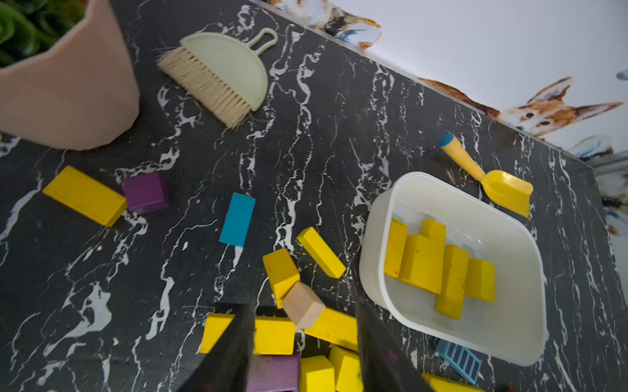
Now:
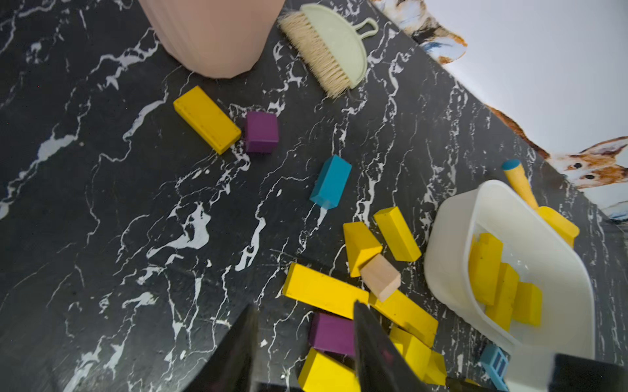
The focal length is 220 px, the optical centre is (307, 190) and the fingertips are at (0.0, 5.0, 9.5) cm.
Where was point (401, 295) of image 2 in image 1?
[334, 312]
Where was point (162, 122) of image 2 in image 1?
[40, 212]
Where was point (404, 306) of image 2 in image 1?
[337, 323]
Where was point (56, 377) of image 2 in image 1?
out of view
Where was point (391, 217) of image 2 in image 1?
[306, 239]
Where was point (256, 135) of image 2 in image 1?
[135, 201]
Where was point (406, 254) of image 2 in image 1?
[330, 272]
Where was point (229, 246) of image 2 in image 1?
[135, 317]
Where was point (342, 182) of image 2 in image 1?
[246, 219]
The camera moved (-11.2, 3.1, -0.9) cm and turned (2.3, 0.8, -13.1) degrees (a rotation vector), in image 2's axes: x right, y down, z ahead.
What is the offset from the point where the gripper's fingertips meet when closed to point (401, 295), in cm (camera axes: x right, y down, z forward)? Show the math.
Same point in image 1: (334, 312)
Lens distortion: small
With the camera's turn undone = (334, 312) rotated by (-2.3, -0.8, 13.1) degrees = (302, 326)
Disparity in x = 302 − 401 = -99 px
Pixels from centre = 302 − 307 = -5 px
Depth = (focal length × move right − pixels from centre × move ahead) / disparity = (220 × (-11.2) − (-5) × (-0.9)) / (-99) = (-2464 − 4.5) / (-99) = -2468.5 / (-99) = 24.9 cm
Right of the camera ≈ 10.7 cm
Down from the camera ≈ 11.0 cm
Offset = (right, down, depth) − fingertips = (10.7, 11.0, 24.9) − (0.0, 5.0, 9.5) = (10.7, 6.0, 15.4) cm
Would the fingertips close on that exact spot? no
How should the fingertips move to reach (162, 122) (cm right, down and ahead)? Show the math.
Same point in image 1: (40, 212)
Lens distortion: small
With the camera's turn undone = (40, 212) rotated by (-2.3, -0.8, 13.1) degrees = (33, 159)
Disparity in x = 33 − 162 = -129 px
Pixels from centre = 33 − 307 = -274 px
Depth = (focal length × move right − pixels from centre × move ahead) / disparity = (220 × (-11.2) − (-274) × (-0.9)) / (-129) = (-2464 − 246.6) / (-129) = -2710.6 / (-129) = 21.0 cm
Right of the camera ≈ -13.8 cm
Down from the camera ≈ -6.1 cm
Offset = (right, down, depth) − fingertips = (-13.8, -6.1, 21.0) − (0.0, 5.0, 9.5) = (-13.8, -11.1, 11.5) cm
Would the fingertips close on that exact spot? no
